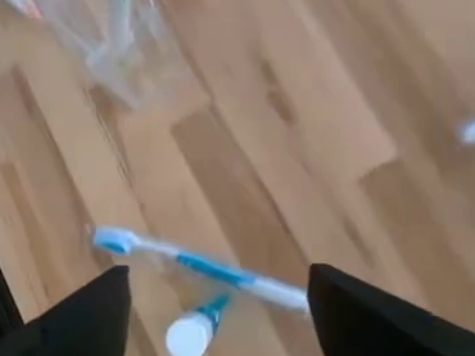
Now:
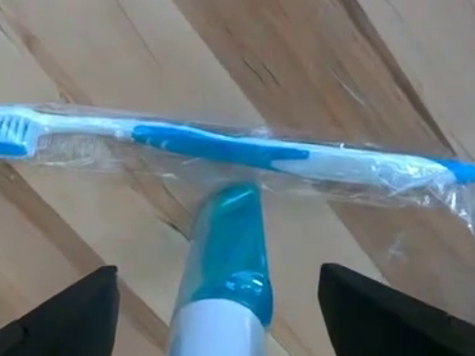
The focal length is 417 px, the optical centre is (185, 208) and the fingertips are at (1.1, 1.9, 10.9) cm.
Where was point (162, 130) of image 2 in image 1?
[189, 257]
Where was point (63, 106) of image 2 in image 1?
[147, 236]
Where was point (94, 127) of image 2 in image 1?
[158, 249]
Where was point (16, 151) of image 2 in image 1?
[120, 251]
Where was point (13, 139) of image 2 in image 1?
[121, 245]
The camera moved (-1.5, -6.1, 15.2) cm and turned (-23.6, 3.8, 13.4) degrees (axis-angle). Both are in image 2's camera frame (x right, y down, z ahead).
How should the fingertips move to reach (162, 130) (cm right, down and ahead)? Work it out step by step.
In image 1: (189, 257)
Lens distortion: small
Without the rotation = (189, 257) rotated by (23.6, -3.8, -13.4) degrees = (152, 84)
Parallax in y = 84 - 130 = -46 px
Pixels from centre = 84 - 208 = -124 px
Depth = (focal length * move down - pixels from centre * move ahead) / parallax = (417 * (-6.1) - (-124) * 15.2) / (-46) = (-2543.7 - (-1884.8)) / (-46) = -658.9 / (-46) = 14.3 cm
Right of the camera = (x - centre x) * depth / focal length = (162 - 185) * 14.3 / 417 = -0.8 cm
Down from the camera = (y - centre y) * depth / focal length = (130 - 208) * 14.3 / 417 = -2.7 cm
Offset = (right, down, depth) - fingertips = (-0.8, -2.7, 14.3) - (1.1, 1.9, 10.9) = (-1.9, -4.6, 3.4) cm
Would the fingertips close on that exact spot? no
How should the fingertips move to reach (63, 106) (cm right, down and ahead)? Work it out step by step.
In image 1: (147, 236)
Lens distortion: small
Without the rotation = (147, 236) rotated by (23.6, -3.8, -13.4) degrees = (103, 72)
Parallax in x = 103 - 63 = 40 px
Pixels from centre = 103 - 185 = -82 px
Depth = (focal length * move right - pixels from centre * move ahead) / parallax = (417 * (-1.5) - (-82) * 15.2) / 40 = (-625.5 - (-1246.4)) / 40 = 620.9 / 40 = 15.5 cm
Right of the camera = (x - centre x) * depth / focal length = (63 - 185) * 15.5 / 417 = -4.5 cm
Down from the camera = (y - centre y) * depth / focal length = (106 - 208) * 15.5 / 417 = -3.8 cm
Offset = (right, down, depth) - fingertips = (-4.5, -3.8, 15.5) - (1.1, 1.9, 10.9) = (-5.6, -5.7, 4.6) cm
Would the fingertips close on that exact spot? no
